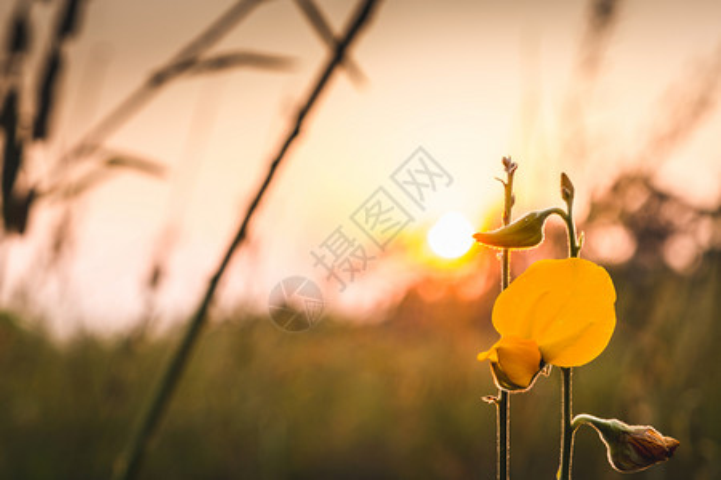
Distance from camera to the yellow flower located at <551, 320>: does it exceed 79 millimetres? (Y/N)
Y
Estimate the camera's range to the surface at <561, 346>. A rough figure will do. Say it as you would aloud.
One hundred eighty-eight millimetres
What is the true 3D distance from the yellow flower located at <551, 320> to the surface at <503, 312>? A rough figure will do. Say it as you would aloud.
Eleven millimetres
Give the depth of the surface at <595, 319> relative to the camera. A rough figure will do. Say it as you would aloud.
One hundred eighty-seven millimetres
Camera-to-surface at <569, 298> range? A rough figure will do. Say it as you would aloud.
One hundred eighty-eight millimetres
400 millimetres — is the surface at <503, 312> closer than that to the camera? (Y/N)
Y
